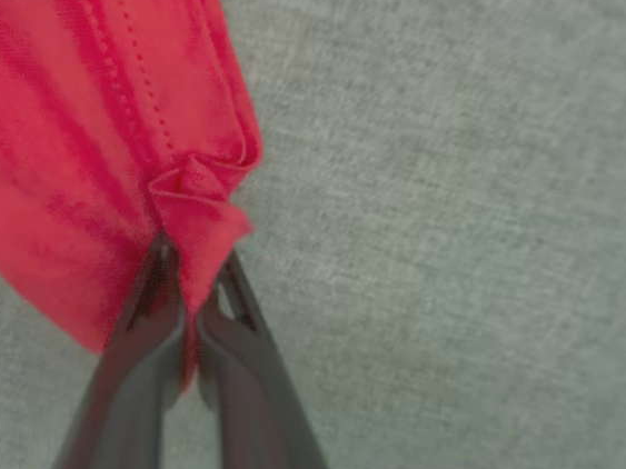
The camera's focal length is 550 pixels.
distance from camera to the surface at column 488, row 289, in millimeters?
Approx. 114 mm
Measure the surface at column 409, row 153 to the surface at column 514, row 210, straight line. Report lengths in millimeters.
Approx. 22 mm
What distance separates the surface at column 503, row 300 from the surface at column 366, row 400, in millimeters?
Approx. 33 mm
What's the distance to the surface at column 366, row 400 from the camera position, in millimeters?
Approx. 118 mm
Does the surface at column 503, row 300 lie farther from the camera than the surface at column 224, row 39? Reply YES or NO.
YES
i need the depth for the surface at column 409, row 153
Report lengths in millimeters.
Approx. 104 mm
